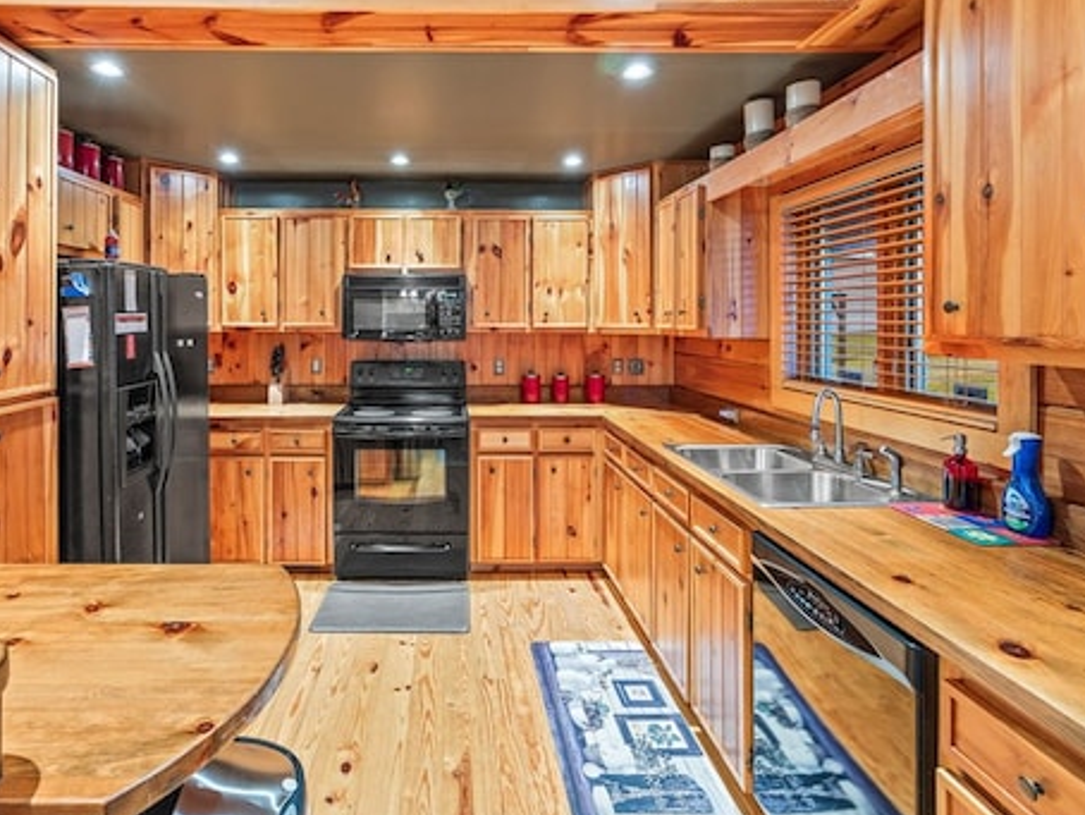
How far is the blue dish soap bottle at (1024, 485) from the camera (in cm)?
158.1
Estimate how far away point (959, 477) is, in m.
1.815
